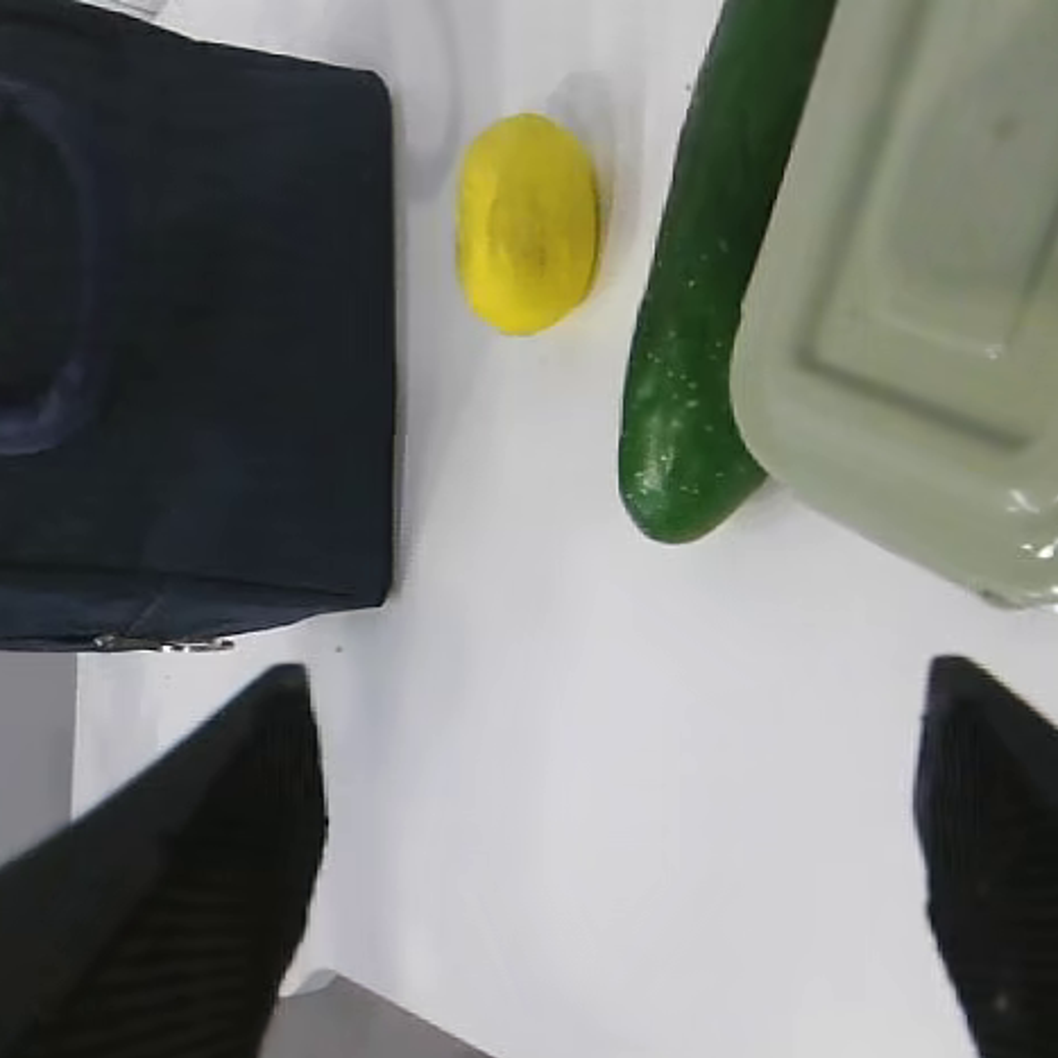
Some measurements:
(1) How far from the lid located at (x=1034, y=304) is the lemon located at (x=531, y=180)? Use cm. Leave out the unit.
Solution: 19.9
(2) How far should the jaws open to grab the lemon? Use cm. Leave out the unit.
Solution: 4.4
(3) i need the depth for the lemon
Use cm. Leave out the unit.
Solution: 33.7
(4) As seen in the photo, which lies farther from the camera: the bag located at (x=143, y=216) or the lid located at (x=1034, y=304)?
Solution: bag
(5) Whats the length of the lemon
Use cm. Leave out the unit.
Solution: 6.8
